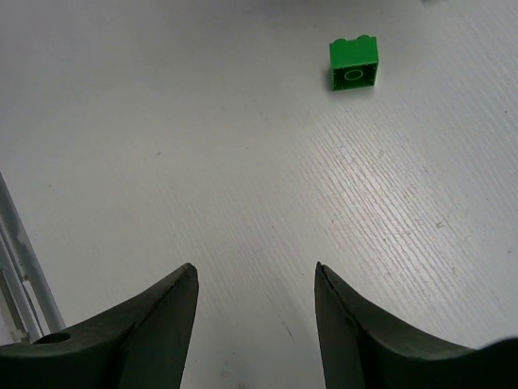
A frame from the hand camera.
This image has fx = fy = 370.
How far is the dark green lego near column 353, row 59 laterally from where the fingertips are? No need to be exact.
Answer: right by 6 cm
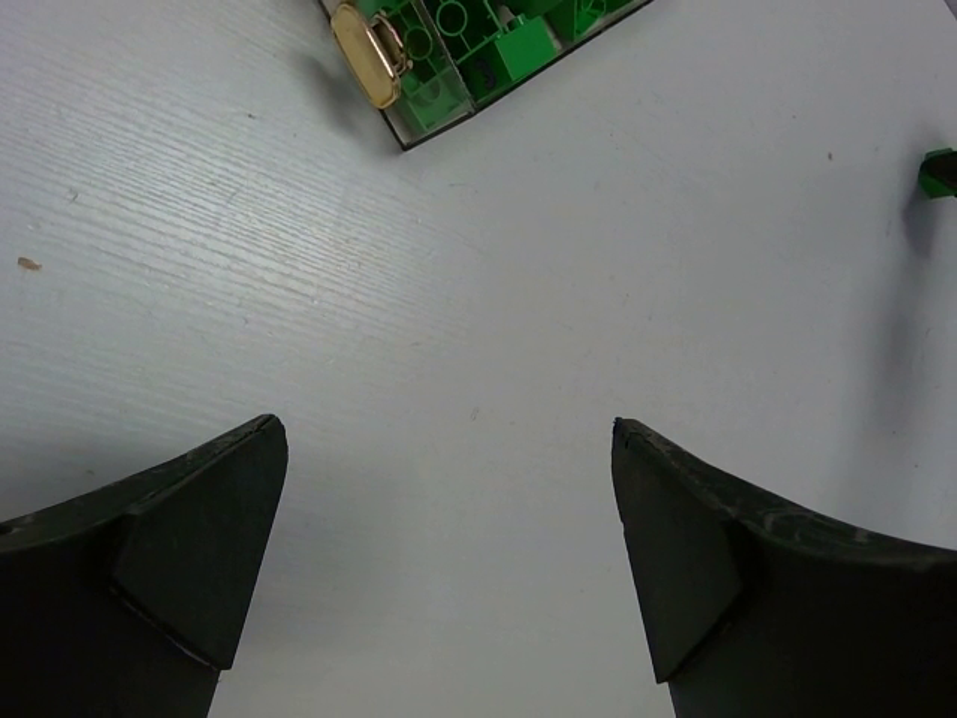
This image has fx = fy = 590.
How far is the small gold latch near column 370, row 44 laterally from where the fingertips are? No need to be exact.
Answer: left by 3 cm
